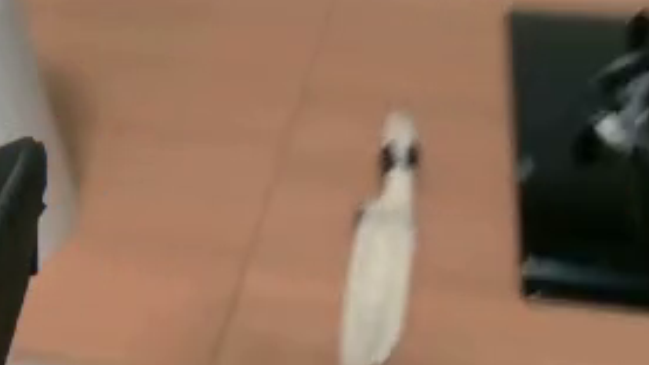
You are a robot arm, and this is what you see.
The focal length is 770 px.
**From where this photo was taken, how far away is pixel 45,293? Measure in millimetres.**
532 millimeters

**Checking: how far is pixel 424,34 from my camera right now? Measure in millimetres.**
828 millimeters

**Camera distance of pixel 440,328? Measure in millimetres.**
514 millimeters

**Let me know the depth of pixel 546,97. Measure in millimetres.**
723 millimeters

**Can you measure pixel 546,97 to pixel 328,222? Measure in millimetres.**
265 millimeters

**Camera distance of pixel 393,133? Measure in millimetres.**
653 millimeters

**Need depth of pixel 328,222 from the camera. Measure in millimetres.**
593 millimeters

